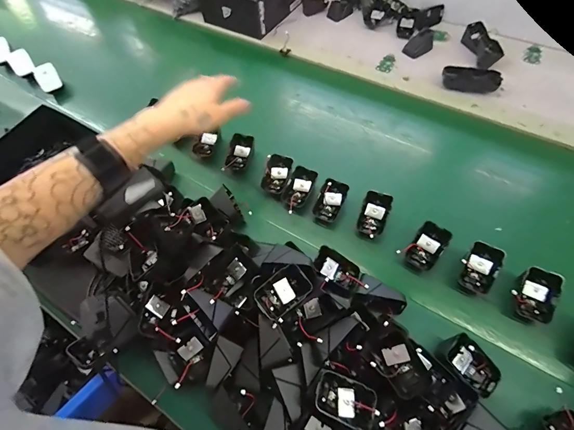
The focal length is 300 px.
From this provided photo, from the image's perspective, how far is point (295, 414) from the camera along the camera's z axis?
1.164 ft

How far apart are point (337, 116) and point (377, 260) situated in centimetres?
32.3

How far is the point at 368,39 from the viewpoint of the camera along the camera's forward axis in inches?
29.31

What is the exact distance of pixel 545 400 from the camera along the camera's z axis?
1.185 feet

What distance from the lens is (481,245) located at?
1.424ft

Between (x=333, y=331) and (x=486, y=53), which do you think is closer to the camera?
(x=333, y=331)

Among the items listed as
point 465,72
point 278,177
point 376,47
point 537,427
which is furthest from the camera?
point 376,47

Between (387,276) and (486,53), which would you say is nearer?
(387,276)

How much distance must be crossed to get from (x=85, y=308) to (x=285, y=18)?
817 mm

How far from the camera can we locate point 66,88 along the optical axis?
0.71m

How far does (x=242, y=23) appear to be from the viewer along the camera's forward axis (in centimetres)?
75.5

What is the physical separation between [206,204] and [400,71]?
1.730 feet

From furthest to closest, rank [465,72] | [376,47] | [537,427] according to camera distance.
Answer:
[376,47] → [465,72] → [537,427]

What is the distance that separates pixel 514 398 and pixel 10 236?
0.58 meters

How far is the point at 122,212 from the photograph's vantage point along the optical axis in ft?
1.08

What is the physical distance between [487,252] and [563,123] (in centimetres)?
34.4

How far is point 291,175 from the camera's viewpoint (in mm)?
530

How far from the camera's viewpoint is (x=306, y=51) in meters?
0.74

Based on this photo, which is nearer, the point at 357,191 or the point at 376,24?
the point at 357,191

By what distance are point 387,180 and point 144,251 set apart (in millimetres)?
426

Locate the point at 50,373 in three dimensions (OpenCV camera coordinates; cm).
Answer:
(-49.1, 33.0, 63.2)

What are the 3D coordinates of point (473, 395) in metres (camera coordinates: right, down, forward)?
(0.208, 0.202, 0.339)

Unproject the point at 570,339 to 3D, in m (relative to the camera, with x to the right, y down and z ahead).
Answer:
(0.373, 0.165, 0.401)
